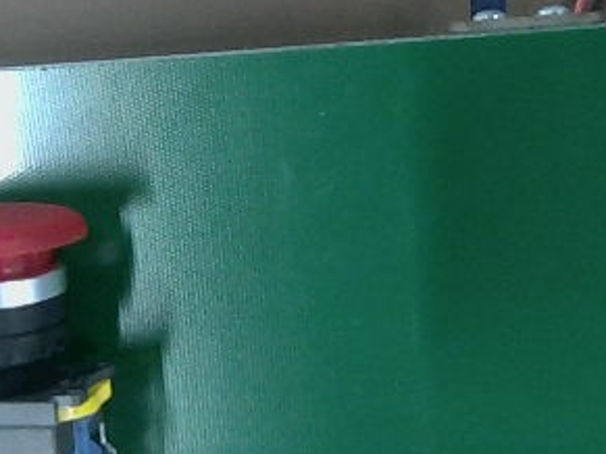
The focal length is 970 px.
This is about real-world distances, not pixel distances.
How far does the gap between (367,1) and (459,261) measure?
0.331ft

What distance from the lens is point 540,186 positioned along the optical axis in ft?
0.71

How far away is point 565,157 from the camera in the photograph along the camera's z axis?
0.710ft

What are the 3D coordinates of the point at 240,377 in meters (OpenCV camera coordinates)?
(-0.015, 0.036, 0.231)

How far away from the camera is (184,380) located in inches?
9.17

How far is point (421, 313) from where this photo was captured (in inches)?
8.84

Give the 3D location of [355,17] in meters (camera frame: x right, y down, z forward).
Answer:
(0.016, -0.063, 0.288)

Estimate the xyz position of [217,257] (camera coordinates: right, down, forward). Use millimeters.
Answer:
(-20, 7, 229)

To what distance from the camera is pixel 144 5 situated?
0.30m

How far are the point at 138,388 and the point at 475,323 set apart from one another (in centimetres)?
8.2

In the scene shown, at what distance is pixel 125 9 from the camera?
11.70 inches

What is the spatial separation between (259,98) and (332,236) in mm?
36

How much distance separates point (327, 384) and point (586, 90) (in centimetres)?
9.0

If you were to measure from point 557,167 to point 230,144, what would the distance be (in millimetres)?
75

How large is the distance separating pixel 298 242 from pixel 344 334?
24mm

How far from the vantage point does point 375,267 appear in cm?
22.5

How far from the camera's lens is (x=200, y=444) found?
0.23 metres

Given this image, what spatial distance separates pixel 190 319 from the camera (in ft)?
0.76
